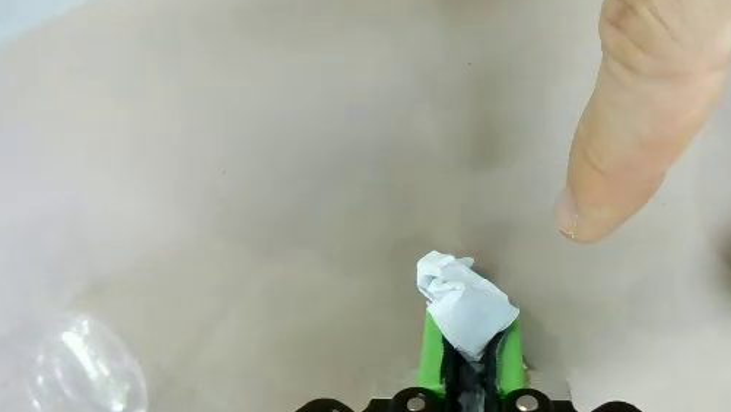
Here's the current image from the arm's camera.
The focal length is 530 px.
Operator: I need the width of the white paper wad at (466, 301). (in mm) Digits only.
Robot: 18
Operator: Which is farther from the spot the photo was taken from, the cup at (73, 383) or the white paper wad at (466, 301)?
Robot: cup
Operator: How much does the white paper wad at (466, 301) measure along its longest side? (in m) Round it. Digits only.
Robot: 0.03
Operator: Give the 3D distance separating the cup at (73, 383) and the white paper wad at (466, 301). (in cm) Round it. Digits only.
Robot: 17
